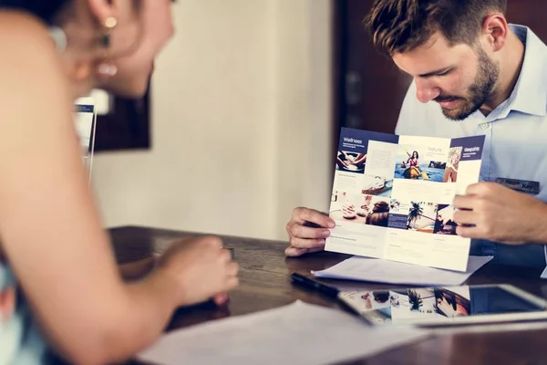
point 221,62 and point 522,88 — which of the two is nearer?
point 522,88

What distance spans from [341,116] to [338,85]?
180 millimetres

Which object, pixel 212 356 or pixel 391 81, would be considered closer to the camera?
pixel 212 356

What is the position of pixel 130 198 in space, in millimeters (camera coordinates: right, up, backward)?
(-671, -75, -3113)

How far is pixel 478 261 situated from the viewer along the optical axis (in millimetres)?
1380

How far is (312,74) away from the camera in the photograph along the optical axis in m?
3.73

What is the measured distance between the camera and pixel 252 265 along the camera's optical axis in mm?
1384

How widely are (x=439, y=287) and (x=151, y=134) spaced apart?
2273mm

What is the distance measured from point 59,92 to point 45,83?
0.02 metres

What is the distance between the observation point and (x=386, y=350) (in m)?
0.86

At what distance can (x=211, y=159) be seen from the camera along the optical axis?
3535 millimetres

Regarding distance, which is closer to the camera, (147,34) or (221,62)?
(147,34)

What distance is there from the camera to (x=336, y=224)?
4.68 feet

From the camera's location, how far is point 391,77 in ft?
12.1

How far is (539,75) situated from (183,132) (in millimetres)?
2029

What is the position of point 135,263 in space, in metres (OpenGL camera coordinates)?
(-0.25, -0.15, -1.20)

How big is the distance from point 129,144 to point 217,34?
2.71 feet

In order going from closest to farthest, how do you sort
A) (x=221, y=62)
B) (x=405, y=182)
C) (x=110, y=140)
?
(x=405, y=182) < (x=110, y=140) < (x=221, y=62)

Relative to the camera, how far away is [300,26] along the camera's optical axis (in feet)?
12.2

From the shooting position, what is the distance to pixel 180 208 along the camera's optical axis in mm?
3379

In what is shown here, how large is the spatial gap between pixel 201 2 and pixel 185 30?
19cm

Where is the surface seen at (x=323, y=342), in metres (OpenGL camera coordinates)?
(0.07, -0.22, -0.90)

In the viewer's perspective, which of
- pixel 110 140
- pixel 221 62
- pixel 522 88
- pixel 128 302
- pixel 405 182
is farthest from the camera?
pixel 221 62
